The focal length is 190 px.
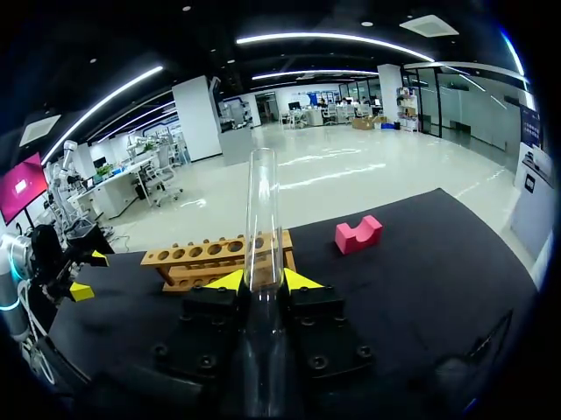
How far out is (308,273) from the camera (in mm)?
279

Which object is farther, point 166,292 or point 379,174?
point 379,174

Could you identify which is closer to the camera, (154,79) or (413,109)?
(154,79)

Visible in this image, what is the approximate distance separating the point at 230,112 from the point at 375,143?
4.303 meters

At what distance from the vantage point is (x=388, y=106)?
4.581 meters

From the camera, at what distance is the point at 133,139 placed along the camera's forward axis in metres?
3.587

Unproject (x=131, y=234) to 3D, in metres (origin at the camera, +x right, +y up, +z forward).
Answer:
(-1.930, -0.439, 2.045)

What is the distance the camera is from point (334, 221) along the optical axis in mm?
381

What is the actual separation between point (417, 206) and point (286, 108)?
636.0cm

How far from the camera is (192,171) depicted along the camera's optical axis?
13.278 ft

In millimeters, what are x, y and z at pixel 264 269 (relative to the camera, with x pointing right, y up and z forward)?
(-3, -35, 95)

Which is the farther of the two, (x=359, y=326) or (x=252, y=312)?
(x=359, y=326)

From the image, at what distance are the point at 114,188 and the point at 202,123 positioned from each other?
2760 millimetres

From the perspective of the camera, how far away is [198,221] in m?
2.071

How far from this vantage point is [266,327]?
0.078 m

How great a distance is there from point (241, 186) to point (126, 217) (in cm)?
218.6

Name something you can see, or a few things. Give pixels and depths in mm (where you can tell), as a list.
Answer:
- rack (218,258): 229 mm
- pink notched block (358,234): 299 mm
- clear glass test tube (263,211)

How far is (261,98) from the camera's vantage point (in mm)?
5596
